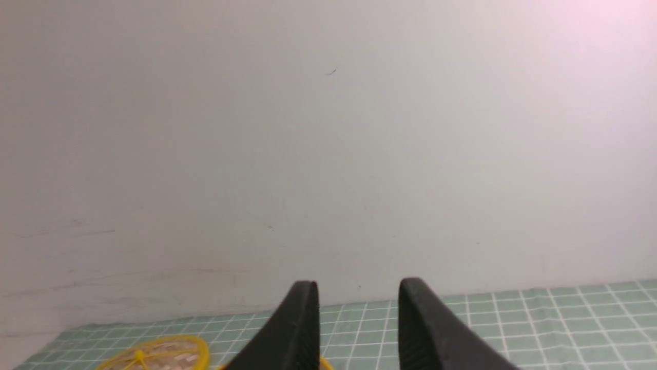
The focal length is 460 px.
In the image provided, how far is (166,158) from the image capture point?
933mm

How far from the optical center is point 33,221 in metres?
1.05

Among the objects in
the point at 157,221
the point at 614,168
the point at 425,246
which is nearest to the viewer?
the point at 614,168

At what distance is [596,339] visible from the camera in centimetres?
68.3

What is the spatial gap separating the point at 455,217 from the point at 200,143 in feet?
1.66

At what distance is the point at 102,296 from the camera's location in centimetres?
108.3

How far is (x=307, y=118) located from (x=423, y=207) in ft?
0.89

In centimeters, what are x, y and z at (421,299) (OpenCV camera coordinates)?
(1.8, 2.3, 10.3)

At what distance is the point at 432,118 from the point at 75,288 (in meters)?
0.89

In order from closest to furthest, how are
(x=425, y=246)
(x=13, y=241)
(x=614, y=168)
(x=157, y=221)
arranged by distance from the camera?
(x=614, y=168)
(x=425, y=246)
(x=157, y=221)
(x=13, y=241)

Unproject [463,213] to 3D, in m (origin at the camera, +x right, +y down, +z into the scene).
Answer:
(0.230, 0.035, 0.854)

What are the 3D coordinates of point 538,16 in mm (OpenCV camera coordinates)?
(312, -277, 730)

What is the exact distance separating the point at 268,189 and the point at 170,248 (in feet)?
0.89

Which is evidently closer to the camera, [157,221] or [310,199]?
[310,199]

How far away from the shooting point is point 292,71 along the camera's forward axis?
0.83 meters

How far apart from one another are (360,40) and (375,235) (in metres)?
0.36

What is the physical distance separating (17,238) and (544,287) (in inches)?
44.93

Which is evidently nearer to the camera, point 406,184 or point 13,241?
point 406,184

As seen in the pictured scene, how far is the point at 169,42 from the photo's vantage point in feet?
2.79

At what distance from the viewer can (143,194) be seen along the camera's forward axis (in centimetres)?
97.1

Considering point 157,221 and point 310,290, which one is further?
point 157,221

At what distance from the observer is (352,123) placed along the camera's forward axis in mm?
840

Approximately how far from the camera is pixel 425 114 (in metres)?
0.81
